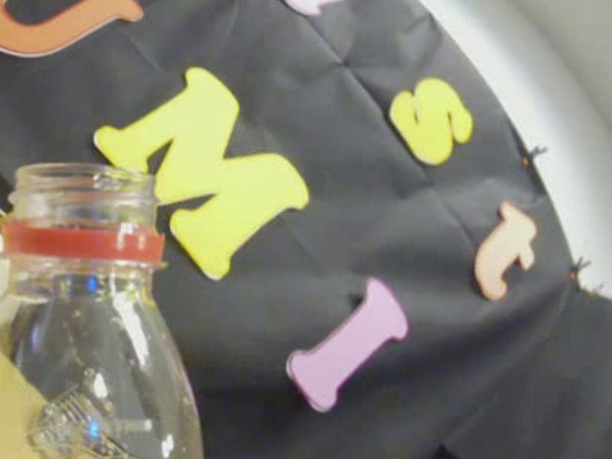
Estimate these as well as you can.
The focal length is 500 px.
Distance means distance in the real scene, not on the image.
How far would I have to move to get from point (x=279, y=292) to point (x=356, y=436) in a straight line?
41.6 centimeters
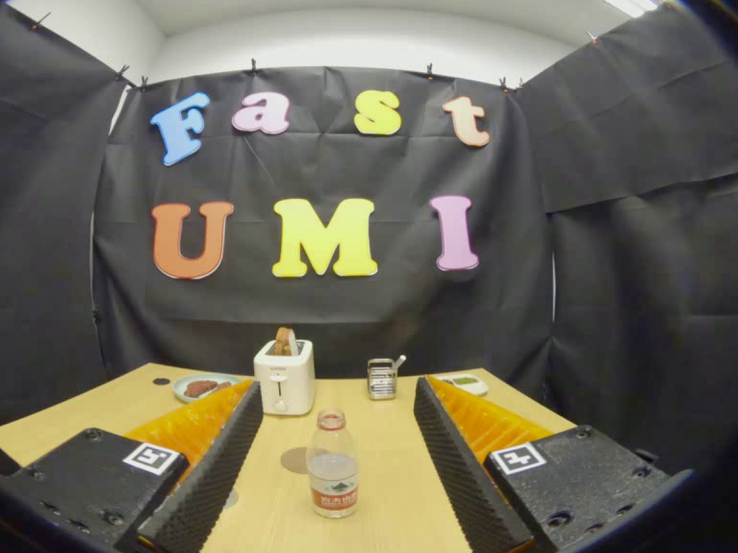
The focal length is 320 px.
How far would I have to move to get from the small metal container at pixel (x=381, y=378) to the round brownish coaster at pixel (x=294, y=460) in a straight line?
34.7 centimeters
